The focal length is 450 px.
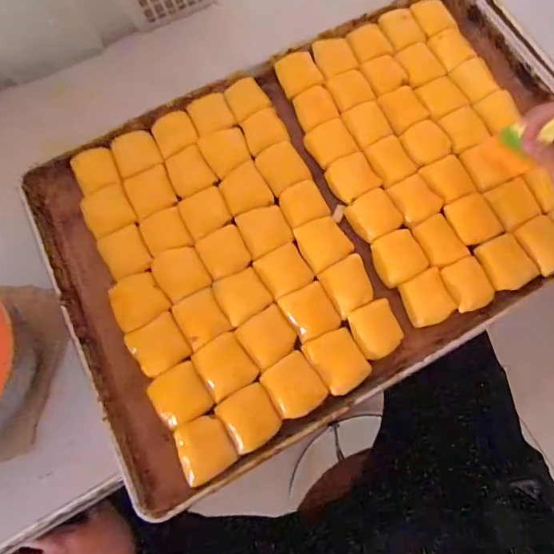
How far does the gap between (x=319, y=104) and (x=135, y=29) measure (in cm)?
27.7

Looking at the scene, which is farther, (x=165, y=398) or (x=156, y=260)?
(x=156, y=260)

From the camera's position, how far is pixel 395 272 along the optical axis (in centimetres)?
46.8

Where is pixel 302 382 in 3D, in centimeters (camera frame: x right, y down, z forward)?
(2.7, 10.2, 45.2)

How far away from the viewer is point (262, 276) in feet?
1.60

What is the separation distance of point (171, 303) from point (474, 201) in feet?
1.13

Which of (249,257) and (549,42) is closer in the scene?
(249,257)

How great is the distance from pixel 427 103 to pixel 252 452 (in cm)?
42.6

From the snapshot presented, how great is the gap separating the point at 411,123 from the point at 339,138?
87 mm

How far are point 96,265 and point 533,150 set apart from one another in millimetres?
473

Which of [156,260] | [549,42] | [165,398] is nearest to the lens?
[165,398]

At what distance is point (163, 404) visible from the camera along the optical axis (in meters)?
0.46

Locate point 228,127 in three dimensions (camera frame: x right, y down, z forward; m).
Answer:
(-0.056, -0.178, 0.533)

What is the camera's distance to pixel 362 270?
47.0 cm

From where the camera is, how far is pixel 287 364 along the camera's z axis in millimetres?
460

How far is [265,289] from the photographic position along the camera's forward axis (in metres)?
0.48

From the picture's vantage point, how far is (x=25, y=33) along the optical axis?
56.5cm

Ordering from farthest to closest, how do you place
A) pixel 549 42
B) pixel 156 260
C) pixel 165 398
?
1. pixel 549 42
2. pixel 156 260
3. pixel 165 398

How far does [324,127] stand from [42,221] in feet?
1.09

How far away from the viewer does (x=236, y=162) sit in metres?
0.52

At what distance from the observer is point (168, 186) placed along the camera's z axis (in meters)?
0.53

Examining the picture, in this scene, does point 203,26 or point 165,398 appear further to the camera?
point 203,26

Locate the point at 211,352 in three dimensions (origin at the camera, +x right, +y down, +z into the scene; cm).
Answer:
(-6.3, 7.4, 47.3)
